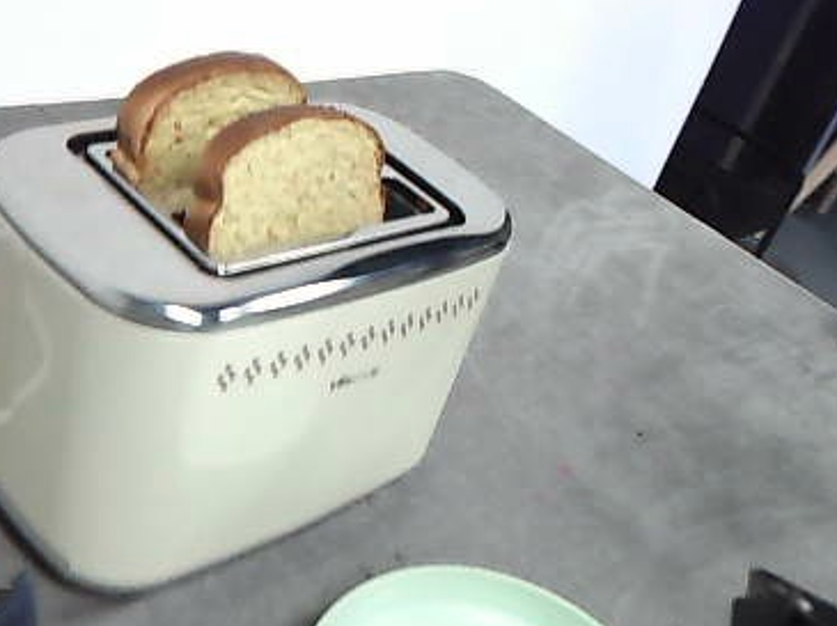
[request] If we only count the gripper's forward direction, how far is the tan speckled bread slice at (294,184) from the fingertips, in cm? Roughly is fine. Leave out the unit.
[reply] 35
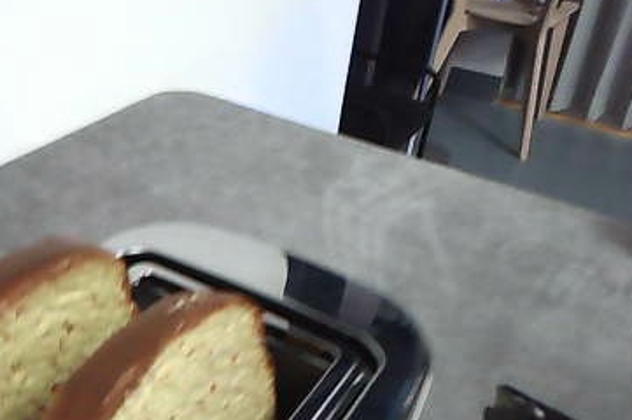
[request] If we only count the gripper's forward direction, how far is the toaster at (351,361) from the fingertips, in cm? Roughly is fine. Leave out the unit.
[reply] 15
